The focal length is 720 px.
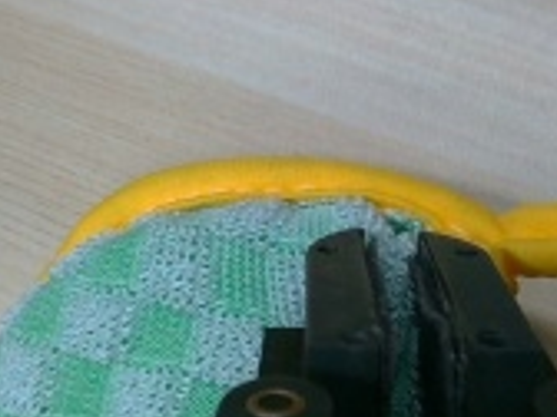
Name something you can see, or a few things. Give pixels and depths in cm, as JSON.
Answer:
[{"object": "cloth", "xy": [124, 349], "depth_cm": 11.6}]

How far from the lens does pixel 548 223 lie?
0.114 m

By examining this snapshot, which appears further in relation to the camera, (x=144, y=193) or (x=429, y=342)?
(x=144, y=193)

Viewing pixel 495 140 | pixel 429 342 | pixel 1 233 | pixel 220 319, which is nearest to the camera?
pixel 429 342

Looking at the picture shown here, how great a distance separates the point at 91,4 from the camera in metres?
0.178

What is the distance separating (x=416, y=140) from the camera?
14.7cm

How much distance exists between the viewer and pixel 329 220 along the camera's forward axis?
0.120 m

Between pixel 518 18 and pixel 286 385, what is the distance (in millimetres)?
104

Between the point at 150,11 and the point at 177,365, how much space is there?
94mm

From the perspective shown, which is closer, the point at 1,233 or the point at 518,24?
the point at 518,24

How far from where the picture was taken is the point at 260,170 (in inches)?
5.47

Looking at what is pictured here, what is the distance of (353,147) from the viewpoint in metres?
0.150

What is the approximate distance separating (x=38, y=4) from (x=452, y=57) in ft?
0.335

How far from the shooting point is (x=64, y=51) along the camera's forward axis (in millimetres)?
177

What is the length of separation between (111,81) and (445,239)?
3.92 inches

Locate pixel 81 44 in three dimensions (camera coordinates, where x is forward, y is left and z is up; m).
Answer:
(0.176, 0.046, 0.039)

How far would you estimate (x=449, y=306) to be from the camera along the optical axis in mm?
82

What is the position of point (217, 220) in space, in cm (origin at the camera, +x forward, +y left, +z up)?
(12.6, 1.0, -0.2)
